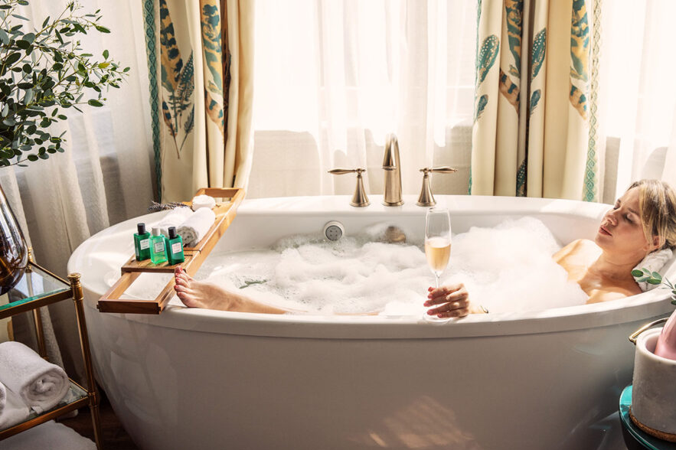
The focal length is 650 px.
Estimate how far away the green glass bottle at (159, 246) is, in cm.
159.3
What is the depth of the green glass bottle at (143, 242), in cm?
156.7
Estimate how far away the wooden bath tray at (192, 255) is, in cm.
154.4
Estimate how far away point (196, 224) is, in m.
1.772
